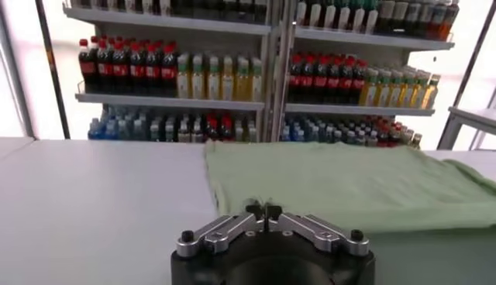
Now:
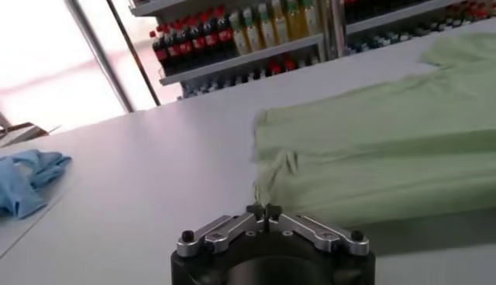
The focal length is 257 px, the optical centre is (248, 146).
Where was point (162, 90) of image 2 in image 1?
[76, 106]
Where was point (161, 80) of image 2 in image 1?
[78, 96]
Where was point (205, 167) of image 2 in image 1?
[88, 274]
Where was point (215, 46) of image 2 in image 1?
[155, 80]
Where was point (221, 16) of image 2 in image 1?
[169, 53]
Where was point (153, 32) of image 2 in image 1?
[84, 41]
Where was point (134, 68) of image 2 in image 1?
[45, 68]
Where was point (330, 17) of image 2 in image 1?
[274, 92]
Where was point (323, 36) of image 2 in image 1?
[264, 106]
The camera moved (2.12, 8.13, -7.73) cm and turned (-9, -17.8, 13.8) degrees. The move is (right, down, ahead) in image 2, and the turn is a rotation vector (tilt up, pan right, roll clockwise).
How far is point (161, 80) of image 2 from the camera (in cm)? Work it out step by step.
In image 1: (78, 96)
Lens distortion: small
With the camera's turn undone = (78, 96) rotated by (9, 17.8, -13.8) degrees = (162, 92)
Parallax in y = 92 - 80 = 12 px
Pixels from centre = 92 - 146 = -54 px
Depth = (focal length * move down - pixels from centre * move ahead) / parallax = (257 * 8.13 - (-54) * (-7.73)) / 12 = (2089.41 - 417.42) / 12 = 1671.99 / 12 = 139.3 cm
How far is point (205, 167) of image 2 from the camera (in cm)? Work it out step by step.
In image 1: (88, 274)
Lens distortion: small
With the camera's turn undone = (88, 274) rotated by (9, 17.8, -13.8) degrees = (213, 236)
Parallax in y = 236 - 167 = 69 px
Pixels from centre = 236 - 146 = 90 px
Depth = (focal length * move down - pixels from centre * move ahead) / parallax = (257 * 8.13 - 90 * (-7.73)) / 69 = (2089.41 - (-695.7)) / 69 = 2785.11 / 69 = 40.4 cm
